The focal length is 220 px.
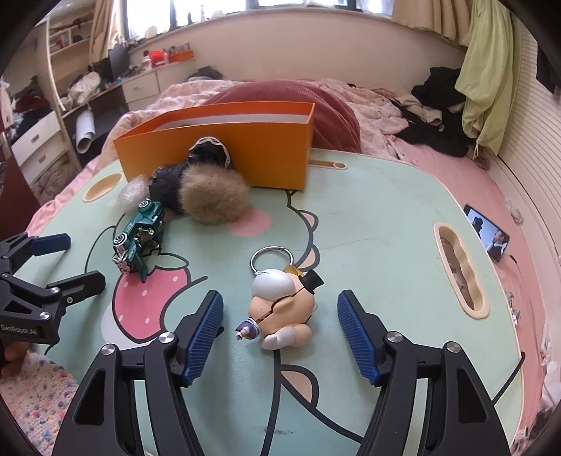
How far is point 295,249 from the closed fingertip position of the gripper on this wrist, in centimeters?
4.0

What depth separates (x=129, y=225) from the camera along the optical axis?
0.14m

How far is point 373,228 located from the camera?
0.566 feet

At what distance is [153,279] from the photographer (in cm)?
13.5

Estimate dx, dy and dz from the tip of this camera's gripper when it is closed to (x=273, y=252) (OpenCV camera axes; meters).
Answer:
(-0.006, -0.026, 0.025)

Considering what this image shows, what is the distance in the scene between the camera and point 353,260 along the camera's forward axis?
0.490ft

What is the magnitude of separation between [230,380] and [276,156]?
17.3 centimetres

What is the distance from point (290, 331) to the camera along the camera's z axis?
0.310 ft

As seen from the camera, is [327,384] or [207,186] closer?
[327,384]

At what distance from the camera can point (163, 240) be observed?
163mm

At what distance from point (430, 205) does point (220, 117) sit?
30.3 centimetres

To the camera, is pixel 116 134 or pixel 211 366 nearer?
pixel 211 366

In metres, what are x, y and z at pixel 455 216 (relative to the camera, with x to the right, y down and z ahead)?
(0.200, -0.025, 0.187)

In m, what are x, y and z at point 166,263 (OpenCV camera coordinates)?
(-0.086, 0.019, 0.146)

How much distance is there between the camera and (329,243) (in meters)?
0.16

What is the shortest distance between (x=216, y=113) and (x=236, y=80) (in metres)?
1.29

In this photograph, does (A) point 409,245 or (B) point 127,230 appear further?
(A) point 409,245

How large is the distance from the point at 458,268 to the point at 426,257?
0.185ft

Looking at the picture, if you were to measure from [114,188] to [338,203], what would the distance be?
29.6 cm

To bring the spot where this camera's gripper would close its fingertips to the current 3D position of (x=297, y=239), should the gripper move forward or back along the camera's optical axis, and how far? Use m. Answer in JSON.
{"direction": "forward", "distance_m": 0.034}

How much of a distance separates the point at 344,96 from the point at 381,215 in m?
0.94

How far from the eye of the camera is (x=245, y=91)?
28.8 centimetres

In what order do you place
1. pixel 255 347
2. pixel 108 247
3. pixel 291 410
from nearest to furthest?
pixel 291 410, pixel 255 347, pixel 108 247

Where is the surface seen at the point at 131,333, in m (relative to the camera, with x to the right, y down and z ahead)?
(-0.095, 0.061, 0.104)

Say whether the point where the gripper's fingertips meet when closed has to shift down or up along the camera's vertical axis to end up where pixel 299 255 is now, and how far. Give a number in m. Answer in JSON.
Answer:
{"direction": "up", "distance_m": 0.025}

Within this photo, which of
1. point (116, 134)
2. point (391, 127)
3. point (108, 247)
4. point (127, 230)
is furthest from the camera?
point (391, 127)

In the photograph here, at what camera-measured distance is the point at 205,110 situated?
27.0 cm
